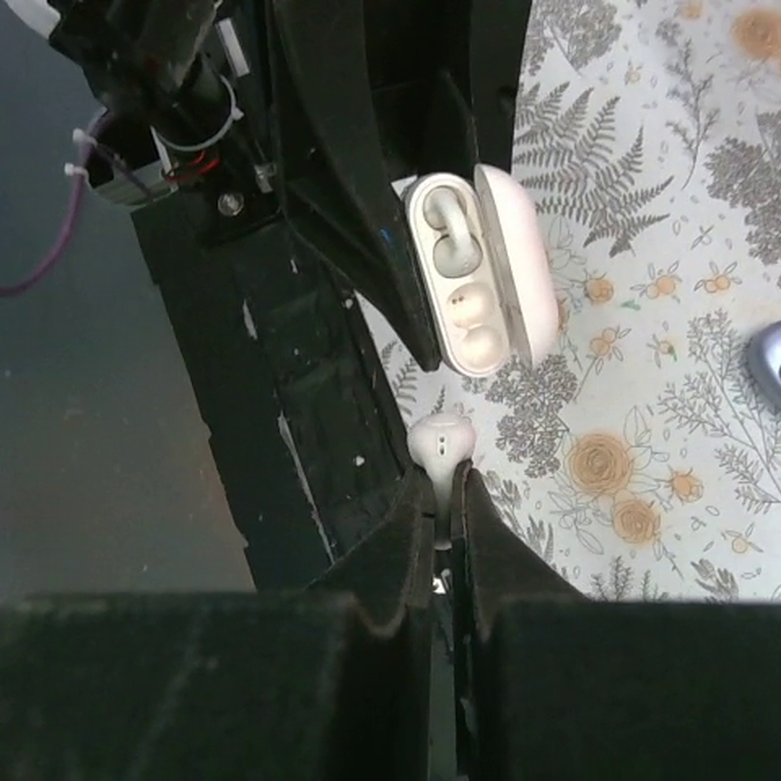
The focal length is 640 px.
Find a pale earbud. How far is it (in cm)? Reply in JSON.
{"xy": [458, 251], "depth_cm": 19.7}
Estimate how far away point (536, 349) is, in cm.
20.0
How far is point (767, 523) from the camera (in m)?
0.39
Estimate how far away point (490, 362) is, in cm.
21.6
